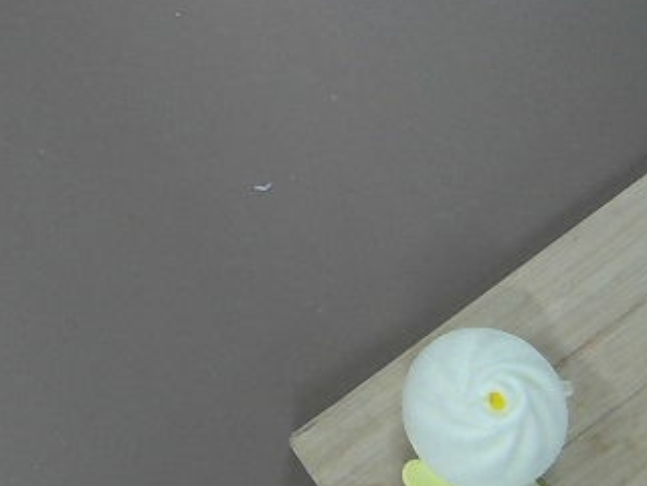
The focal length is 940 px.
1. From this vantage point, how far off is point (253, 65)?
42.7 centimetres
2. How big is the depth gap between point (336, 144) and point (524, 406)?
7.9 centimetres
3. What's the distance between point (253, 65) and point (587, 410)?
20.3 centimetres
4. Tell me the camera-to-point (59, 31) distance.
43.3 centimetres
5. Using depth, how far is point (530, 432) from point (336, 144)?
14.9 centimetres
